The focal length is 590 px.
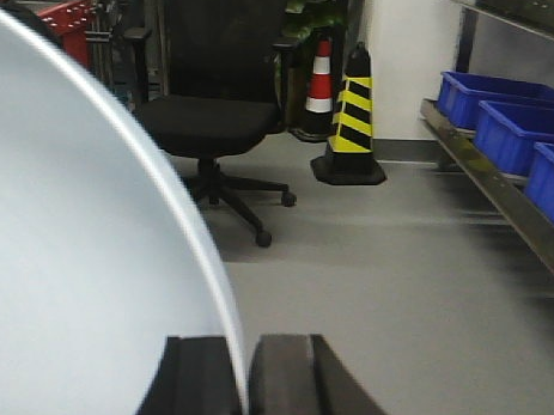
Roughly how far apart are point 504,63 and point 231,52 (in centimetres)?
130.5

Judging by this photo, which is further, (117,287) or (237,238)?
(237,238)

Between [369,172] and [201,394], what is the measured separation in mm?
2739

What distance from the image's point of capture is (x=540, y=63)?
277.3 cm

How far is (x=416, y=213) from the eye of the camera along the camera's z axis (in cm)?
249.9

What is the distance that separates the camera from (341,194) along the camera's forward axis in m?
2.64

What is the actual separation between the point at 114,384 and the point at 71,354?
15 mm

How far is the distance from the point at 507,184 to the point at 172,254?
77.17 inches

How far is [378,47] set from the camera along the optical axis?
2.80 meters

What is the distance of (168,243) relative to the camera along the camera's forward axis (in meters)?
0.13

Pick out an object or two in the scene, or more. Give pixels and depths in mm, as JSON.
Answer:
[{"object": "white plate", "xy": [1, 296], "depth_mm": 158}]

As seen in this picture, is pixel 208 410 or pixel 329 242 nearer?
pixel 208 410

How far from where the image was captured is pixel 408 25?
2.74 meters

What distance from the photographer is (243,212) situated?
224.5 centimetres

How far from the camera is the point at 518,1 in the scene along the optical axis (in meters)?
1.88

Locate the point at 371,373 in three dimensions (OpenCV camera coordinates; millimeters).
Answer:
(255, 453, 1634)

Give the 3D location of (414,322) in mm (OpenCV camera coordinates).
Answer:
(419, 352, 1849)

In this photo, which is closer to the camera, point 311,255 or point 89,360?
point 89,360
